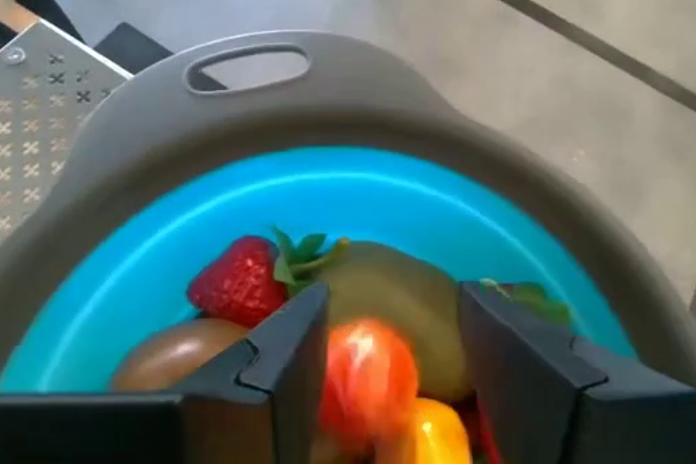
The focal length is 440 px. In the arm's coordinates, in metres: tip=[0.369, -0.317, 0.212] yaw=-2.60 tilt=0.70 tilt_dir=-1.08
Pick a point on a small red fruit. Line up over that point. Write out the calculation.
Small red fruit: pixel (235, 291)
Where the gripper would land: (392, 306)
Gap right in the image ≈ -0.047 m
Gap up in the image ≈ 0.005 m
Image right, in the arm's axes = (cos(yaw), sin(yaw)) = (cos(-2.60), sin(-2.60)) = (-0.857, -0.516)
Image up, in the arm's axes = (-sin(yaw), cos(yaw)) = (0.516, -0.857)
Move = gap right * image right + gap up * image up = -0.047 * (-0.857, -0.516) + 0.005 * (0.516, -0.857) = (0.043, 0.020) m
Target = tip + move = (0.369, -0.317) + (0.043, 0.020) = (0.412, -0.297) m
Length of the move = sqrt(0.043^2 + 0.020^2) = 0.047 m
Lined up to begin with (within 0.02 m)? 0.047 >= 0.02, so no
